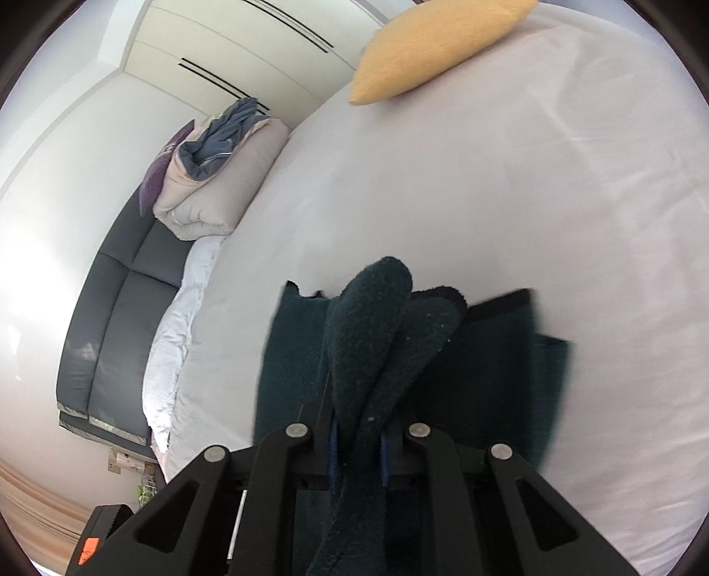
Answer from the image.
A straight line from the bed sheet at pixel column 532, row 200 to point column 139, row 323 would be 1592 millimetres long.
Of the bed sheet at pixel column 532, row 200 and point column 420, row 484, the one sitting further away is the bed sheet at pixel column 532, row 200.
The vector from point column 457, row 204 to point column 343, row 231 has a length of 164 millimetres.
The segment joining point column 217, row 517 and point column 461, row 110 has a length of 410 millimetres.
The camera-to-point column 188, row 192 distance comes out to 903 millimetres.
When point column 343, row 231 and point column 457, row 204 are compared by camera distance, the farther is point column 343, row 231.
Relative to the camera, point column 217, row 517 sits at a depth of 45 millimetres.
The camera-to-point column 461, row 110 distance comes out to 265 millimetres.
